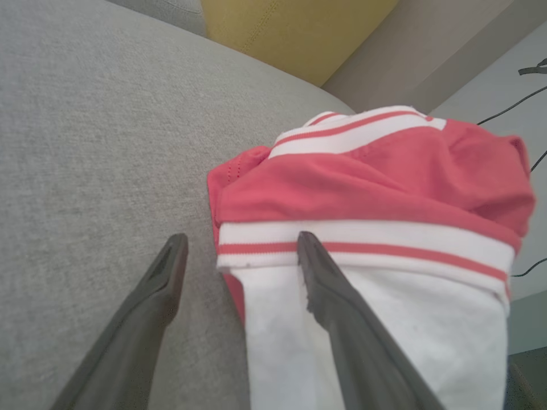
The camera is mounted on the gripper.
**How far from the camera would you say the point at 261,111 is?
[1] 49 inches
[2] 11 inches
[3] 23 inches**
2

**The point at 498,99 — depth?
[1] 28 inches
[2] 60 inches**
1

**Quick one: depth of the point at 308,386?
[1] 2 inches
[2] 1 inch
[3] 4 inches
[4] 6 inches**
3

